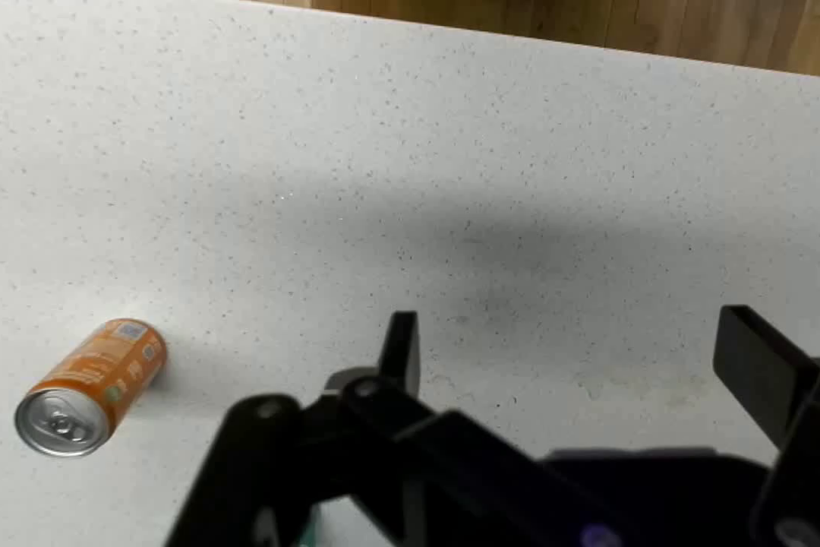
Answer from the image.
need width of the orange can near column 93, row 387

0.057 m wide.

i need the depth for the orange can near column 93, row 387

The camera is 0.359 m from the orange can near column 93, row 387.

